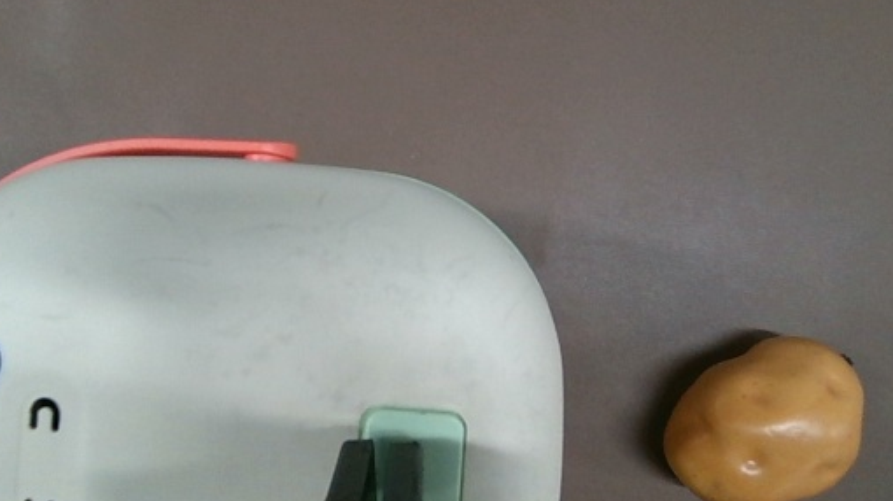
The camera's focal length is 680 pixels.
Question: With the gripper opened to 1.6in, will the potato fit between the fingers? True or false?
Answer: False.

Question: What's the camera's distance to the potato?
Answer: About 11.4in from the camera.

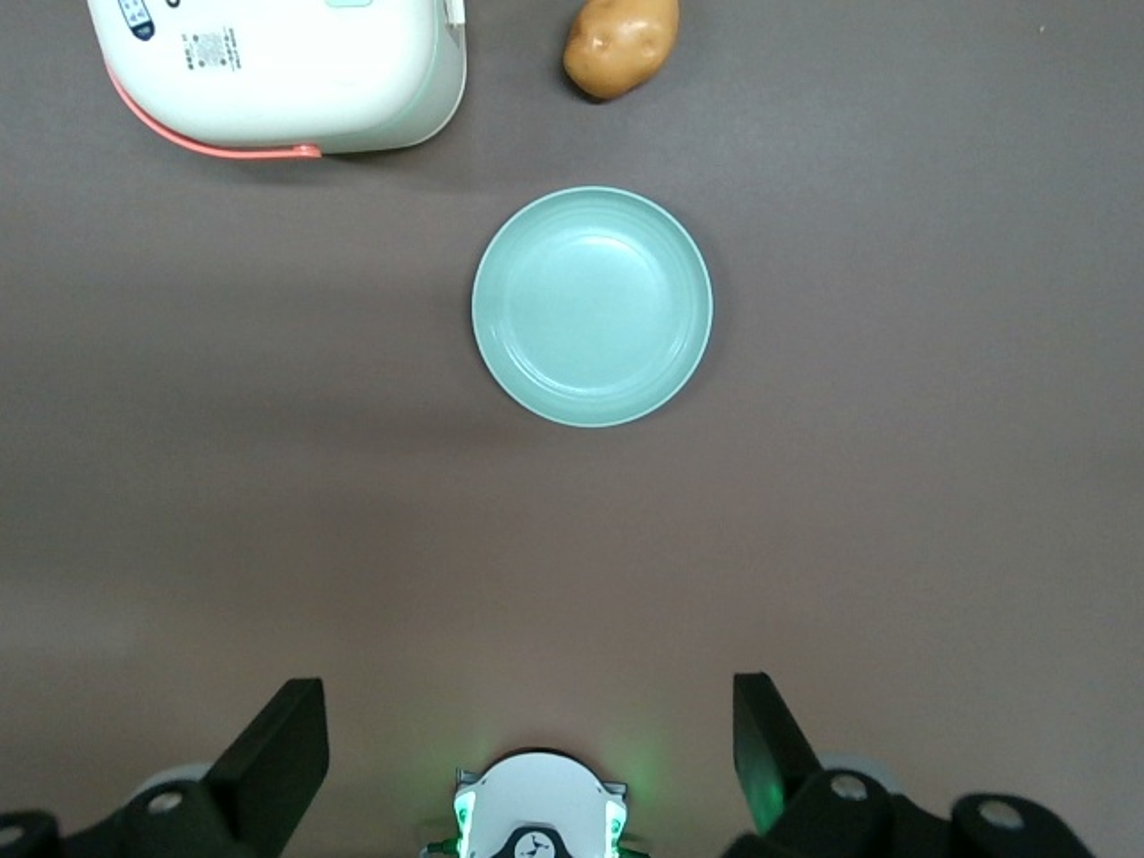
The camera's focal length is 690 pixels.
Question: With the gripper opened to 18in, will the plate fit between the fingers? True or false?
Answer: True.

Question: What's the camera's distance to the potato?
Answer: About 18.9in from the camera.

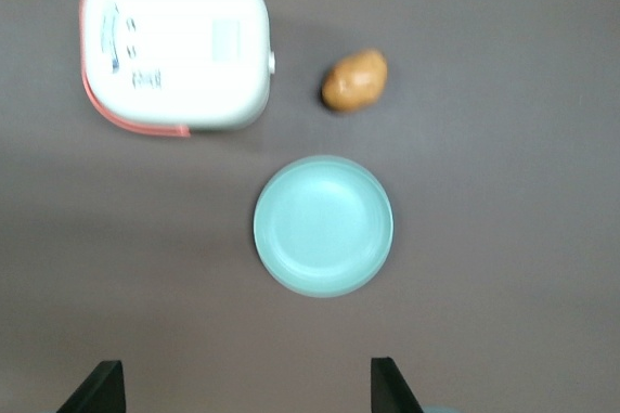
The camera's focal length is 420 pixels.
Question: What's the camera's distance to the potato?
Answer: About 21.1in from the camera.

